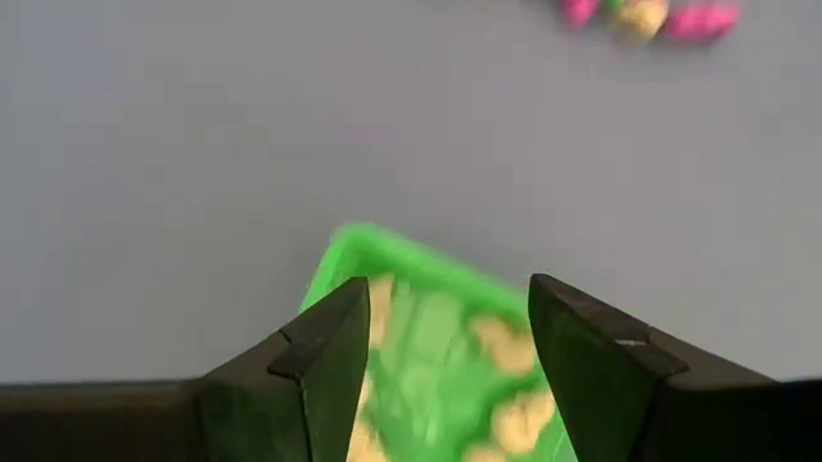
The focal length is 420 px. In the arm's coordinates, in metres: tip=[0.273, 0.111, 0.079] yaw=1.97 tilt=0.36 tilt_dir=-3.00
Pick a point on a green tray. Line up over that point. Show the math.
Green tray: pixel (424, 320)
Going straight down, the gripper lands at: (432, 285)
Gap right in the image ≈ 0.005 m
Gap up in the image ≈ -0.025 m
Image right, in the arm's axes = (cos(yaw), sin(yaw)) = (cos(1.97), sin(1.97)) = (-0.389, 0.921)
Image up, in the arm's axes = (-sin(yaw), cos(yaw)) = (-0.921, -0.389)
Move = gap right × image right + gap up × image up = 0.005 × (-0.389, 0.921) + (-0.025) × (-0.921, -0.389) = (0.021, 0.014) m
Goal = tip + move = (0.273, 0.111) + (0.021, 0.014) = (0.294, 0.125) m
Distance to move = √(0.021² + 0.014²) = 0.025 m
Already lined up (within 0.02 m)? 0.025 ≥ 0.02, so no
